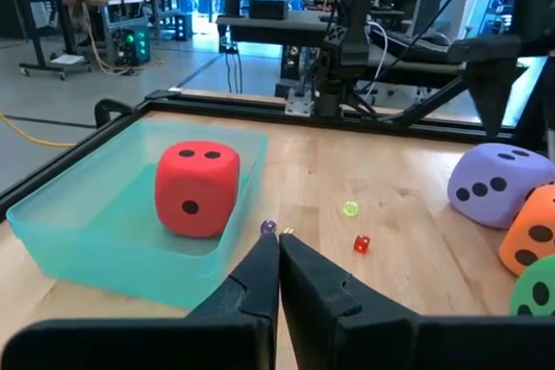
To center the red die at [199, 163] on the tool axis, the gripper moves 6 cm to the left and 4 cm down.
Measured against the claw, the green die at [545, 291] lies right.
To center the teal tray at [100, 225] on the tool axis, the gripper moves 17 cm to the left and 11 cm down.
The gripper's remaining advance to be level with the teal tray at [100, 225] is 24 cm.
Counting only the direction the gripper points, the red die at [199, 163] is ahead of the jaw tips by 22 cm.
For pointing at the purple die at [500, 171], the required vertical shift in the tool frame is down.
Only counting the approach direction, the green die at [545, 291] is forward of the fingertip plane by 11 cm.
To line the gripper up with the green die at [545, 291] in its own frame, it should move 21 cm to the right and 10 cm down.
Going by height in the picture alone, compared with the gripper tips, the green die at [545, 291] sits lower.
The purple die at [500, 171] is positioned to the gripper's right.
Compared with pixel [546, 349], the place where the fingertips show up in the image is higher.
